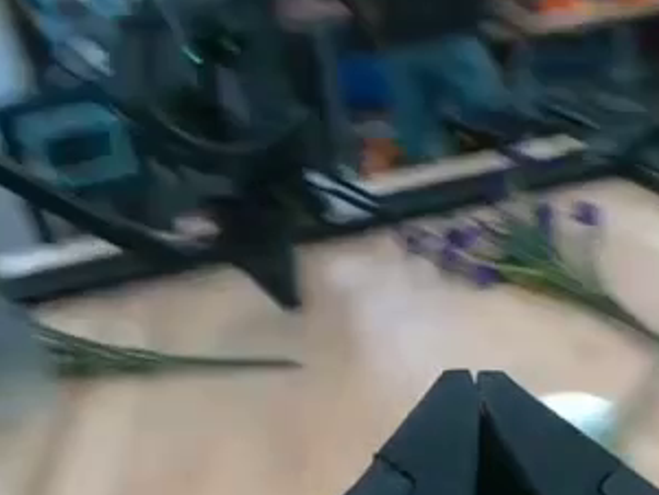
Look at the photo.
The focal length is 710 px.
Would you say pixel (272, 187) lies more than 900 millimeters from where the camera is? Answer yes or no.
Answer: no
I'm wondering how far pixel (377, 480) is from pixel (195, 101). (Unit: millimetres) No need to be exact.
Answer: 468 millimeters
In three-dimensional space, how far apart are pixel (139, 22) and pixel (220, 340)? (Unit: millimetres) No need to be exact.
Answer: 247 millimeters
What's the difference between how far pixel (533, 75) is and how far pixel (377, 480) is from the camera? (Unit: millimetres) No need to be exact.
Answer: 3397 millimeters
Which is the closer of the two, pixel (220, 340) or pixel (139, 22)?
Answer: pixel (139, 22)
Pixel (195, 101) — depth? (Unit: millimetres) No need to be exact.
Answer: 509 millimeters
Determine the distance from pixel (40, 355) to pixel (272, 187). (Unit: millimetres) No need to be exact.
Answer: 210 millimeters
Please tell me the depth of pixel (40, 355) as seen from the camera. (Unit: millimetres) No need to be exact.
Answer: 542 millimeters
